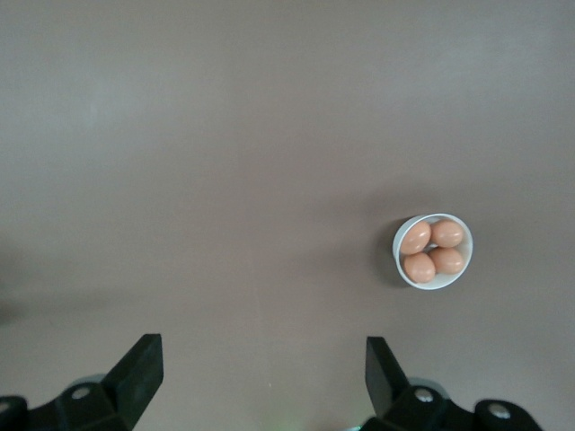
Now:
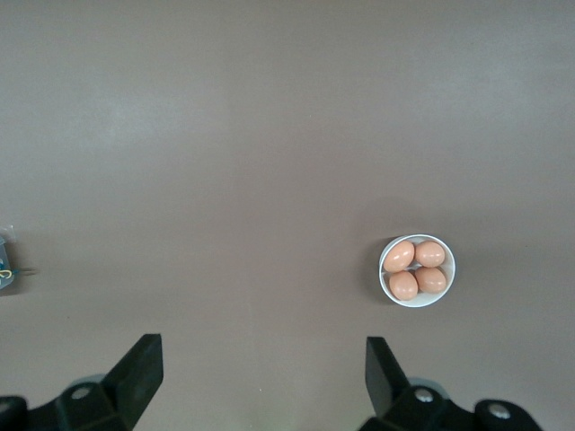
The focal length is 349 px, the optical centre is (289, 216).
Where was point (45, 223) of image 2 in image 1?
[19, 217]
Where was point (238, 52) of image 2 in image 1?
[238, 16]
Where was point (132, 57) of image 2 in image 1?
[114, 21]
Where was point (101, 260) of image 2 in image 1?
[89, 257]
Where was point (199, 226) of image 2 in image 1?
[200, 214]
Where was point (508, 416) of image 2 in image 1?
on the gripper
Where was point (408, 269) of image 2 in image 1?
[424, 251]
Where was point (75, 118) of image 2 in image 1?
[48, 94]
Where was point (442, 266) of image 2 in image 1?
[460, 245]
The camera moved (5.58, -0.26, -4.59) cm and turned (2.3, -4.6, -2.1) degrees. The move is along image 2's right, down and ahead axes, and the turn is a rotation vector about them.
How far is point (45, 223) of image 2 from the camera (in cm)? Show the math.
Same point in image 1: (19, 217)
Lens distortion: small
With the camera's turn undone = (19, 217) rotated by (-2.3, 4.6, 2.1) degrees = (61, 222)
Shift in x = 61 - 45 = 16 px
Pixels from centre = 61 - 289 = -228 px
Depth = (focal length * move right - pixels from centre * move ahead) / shift = (349 * 5.58 - (-228) * (-4.59)) / 16 = (1947.42 - 1046.52) / 16 = 900.9 / 16 = 56.3 cm
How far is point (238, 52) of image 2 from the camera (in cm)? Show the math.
Same point in image 1: (238, 16)
Lens distortion: small
With the camera's turn undone = (238, 16) rotated by (-2.3, 4.6, 2.1) degrees = (274, 34)
Shift in x = 274 - 238 = 36 px
Pixels from centre = 274 - 289 = -15 px
Depth = (focal length * move right - pixels from centre * move ahead) / shift = (349 * 5.58 - (-15) * (-4.59)) / 36 = (1947.42 - 68.85) / 36 = 1878.57 / 36 = 52.2 cm
